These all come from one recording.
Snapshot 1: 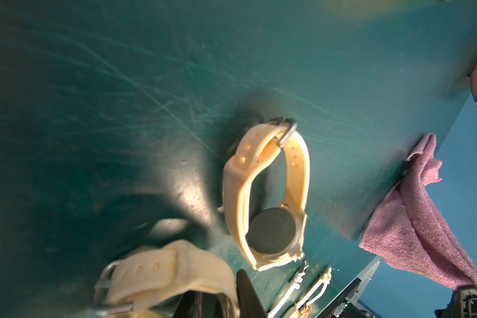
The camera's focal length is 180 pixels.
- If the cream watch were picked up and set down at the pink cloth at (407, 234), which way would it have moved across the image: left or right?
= right
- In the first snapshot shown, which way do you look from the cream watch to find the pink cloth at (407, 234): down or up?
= down
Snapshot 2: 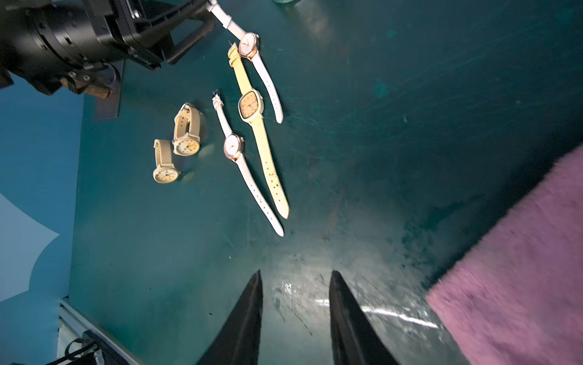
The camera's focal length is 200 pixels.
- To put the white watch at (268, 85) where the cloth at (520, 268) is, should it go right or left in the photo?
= right
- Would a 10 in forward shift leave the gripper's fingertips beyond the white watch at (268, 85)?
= yes
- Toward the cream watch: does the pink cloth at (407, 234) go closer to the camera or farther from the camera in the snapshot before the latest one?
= closer
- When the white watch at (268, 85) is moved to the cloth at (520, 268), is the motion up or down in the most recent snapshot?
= down
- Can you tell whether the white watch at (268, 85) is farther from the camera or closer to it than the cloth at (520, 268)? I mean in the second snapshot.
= farther
